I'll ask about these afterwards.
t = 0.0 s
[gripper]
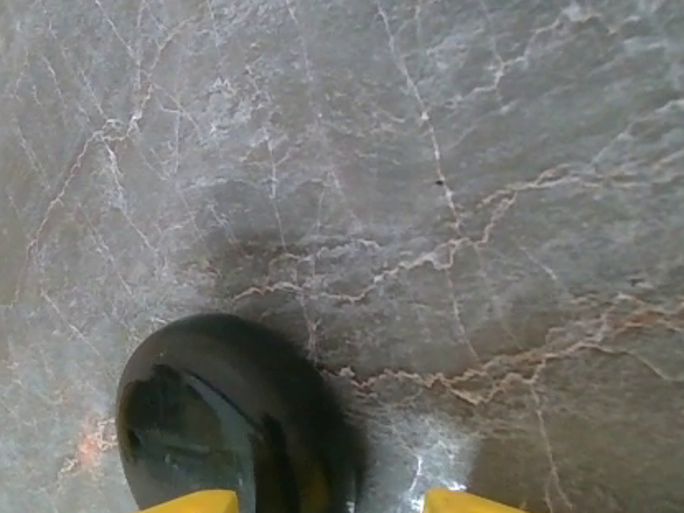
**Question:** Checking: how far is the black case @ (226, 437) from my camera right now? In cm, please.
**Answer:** The black case @ (226, 437) sits about 9.6 centimeters away.

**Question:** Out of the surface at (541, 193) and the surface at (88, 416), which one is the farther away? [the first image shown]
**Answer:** The surface at (88, 416), I'd say.

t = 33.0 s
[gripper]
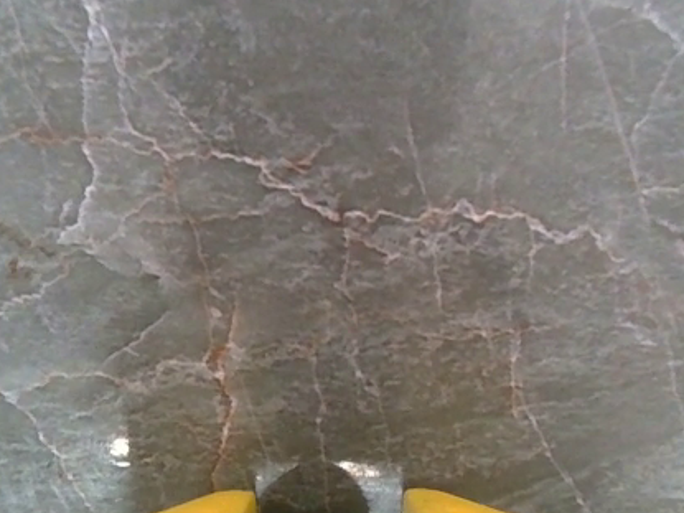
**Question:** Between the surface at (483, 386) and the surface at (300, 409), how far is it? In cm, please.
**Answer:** The distance is about 2.5 centimeters.

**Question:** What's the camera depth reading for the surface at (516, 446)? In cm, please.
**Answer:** 8.8 centimeters or so.

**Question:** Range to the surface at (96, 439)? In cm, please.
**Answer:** Close to 8.7 centimeters.

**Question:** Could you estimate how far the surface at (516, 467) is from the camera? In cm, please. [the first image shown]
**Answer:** It's roughly 8.8 centimeters from the lens.

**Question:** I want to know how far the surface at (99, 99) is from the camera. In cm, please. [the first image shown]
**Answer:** Depth: 13.7 centimeters.

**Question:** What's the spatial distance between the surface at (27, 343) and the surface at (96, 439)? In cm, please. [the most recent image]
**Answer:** I'd say 1.6 centimeters.

